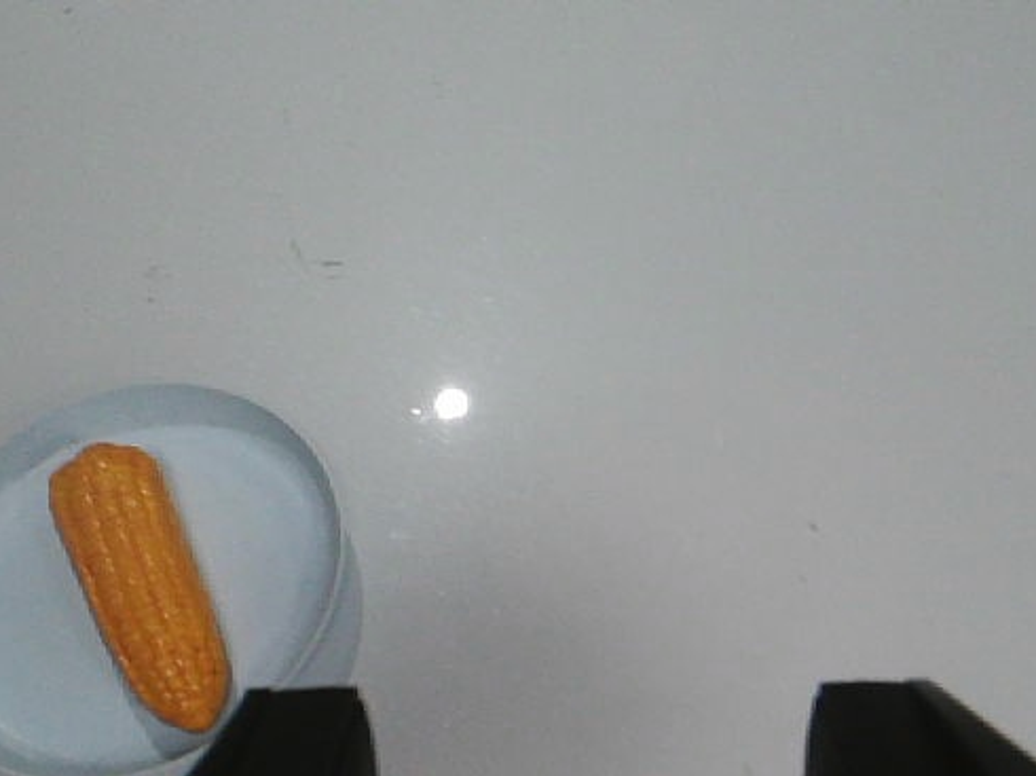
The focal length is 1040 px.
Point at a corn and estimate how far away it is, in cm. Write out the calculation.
Location: (117, 519)
Endpoints: (87, 447), (204, 730)
Span in the image = √((204 − 87)² + (730 − 447)²) = 306 px
True span ≈ 13.0 cm
Depth = focal length × true span / span in the image = 1040 × 13.0 / 306 = 44.2 cm
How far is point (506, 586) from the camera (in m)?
0.459
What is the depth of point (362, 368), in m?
0.511
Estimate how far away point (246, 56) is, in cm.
60.4
